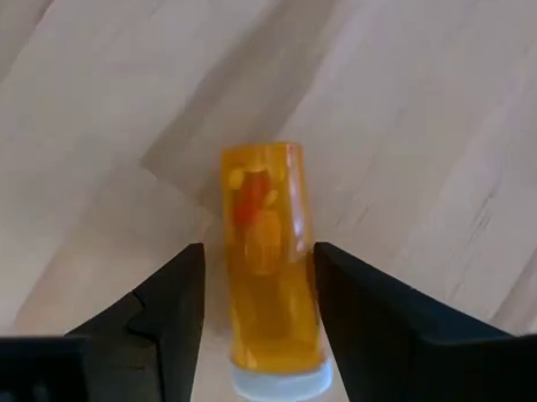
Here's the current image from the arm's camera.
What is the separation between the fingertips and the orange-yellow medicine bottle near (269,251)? Something like 0.9cm.
